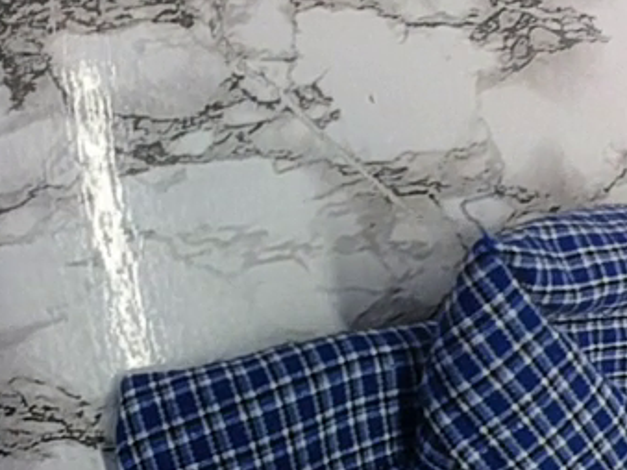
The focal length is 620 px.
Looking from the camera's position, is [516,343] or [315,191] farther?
[315,191]

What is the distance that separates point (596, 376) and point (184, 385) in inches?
3.29

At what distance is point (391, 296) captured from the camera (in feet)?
0.502

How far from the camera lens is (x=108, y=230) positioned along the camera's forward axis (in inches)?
4.95

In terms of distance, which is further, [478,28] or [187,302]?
[478,28]

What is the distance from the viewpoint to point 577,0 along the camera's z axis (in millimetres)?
201

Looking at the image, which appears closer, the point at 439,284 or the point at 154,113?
the point at 154,113

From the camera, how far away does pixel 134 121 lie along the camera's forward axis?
0.131 metres

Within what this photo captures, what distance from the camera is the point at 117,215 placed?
5.00 inches

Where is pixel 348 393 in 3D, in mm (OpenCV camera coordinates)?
(7, 31, 121)

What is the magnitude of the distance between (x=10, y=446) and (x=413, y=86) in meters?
0.131

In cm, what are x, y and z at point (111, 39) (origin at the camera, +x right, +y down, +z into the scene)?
(-4.5, -4.4, 13.0)

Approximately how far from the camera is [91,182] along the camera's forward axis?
4.93 inches

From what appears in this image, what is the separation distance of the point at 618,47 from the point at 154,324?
0.190 m

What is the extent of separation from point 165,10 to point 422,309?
0.318 ft

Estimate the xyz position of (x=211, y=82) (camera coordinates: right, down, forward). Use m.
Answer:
(-0.023, -0.035, 0.139)

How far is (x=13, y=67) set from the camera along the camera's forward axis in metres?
0.120

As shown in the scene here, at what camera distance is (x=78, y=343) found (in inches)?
4.73

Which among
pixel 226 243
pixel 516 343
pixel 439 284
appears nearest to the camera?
pixel 516 343

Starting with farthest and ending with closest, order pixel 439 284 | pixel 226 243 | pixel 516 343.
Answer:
1. pixel 439 284
2. pixel 226 243
3. pixel 516 343

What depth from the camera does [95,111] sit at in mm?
127

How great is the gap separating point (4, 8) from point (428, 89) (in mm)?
108

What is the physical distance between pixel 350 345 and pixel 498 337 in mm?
30
